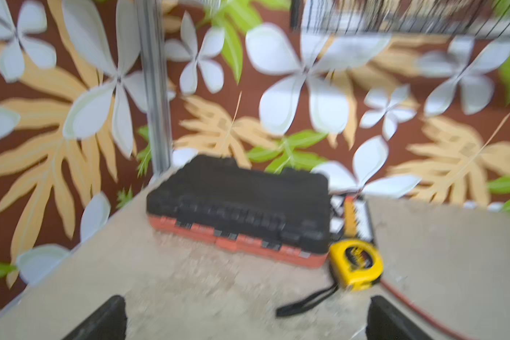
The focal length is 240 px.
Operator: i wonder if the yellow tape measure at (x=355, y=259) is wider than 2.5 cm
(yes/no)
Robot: yes
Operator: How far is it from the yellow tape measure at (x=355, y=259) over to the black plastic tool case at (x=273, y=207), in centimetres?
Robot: about 11.9 cm
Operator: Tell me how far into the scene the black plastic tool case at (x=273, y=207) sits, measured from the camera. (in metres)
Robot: about 0.343 m
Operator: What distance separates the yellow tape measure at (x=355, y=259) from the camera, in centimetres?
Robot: about 30.6 cm
